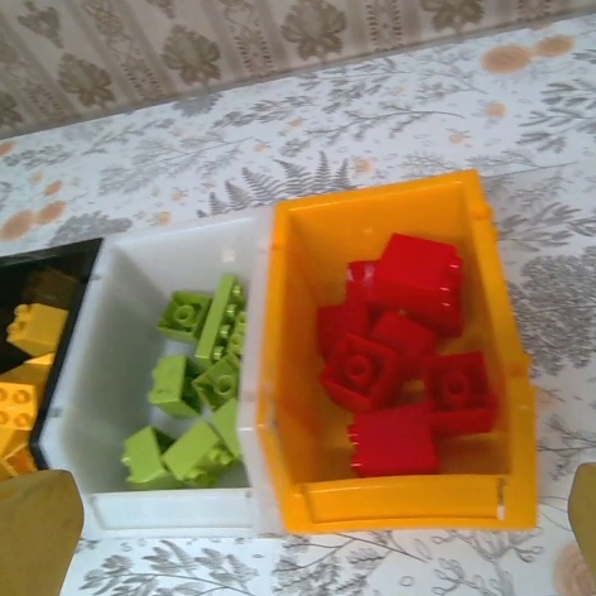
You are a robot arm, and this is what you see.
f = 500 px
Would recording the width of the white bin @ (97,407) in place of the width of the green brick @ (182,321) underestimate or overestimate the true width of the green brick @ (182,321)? Overestimate.
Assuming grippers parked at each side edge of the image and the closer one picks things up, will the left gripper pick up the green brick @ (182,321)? Yes.
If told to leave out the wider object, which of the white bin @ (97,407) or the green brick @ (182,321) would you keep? The green brick.
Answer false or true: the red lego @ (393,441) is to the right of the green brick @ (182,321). True.
